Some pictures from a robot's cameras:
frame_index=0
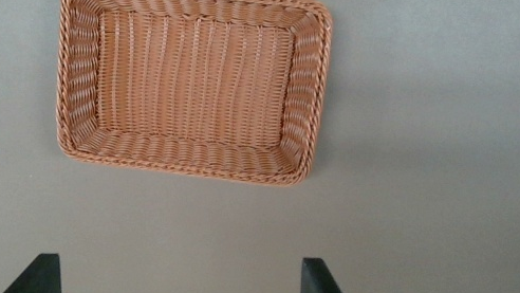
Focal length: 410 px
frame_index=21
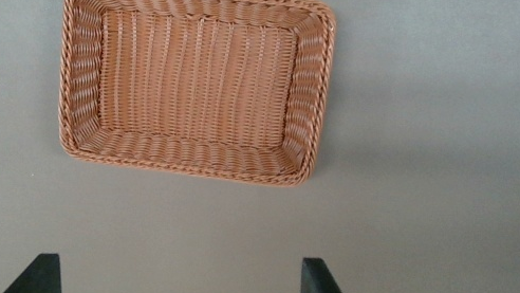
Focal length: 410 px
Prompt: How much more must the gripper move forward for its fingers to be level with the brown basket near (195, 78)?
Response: Approx. 43.1 centimeters

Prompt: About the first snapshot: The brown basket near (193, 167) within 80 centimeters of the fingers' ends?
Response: Yes

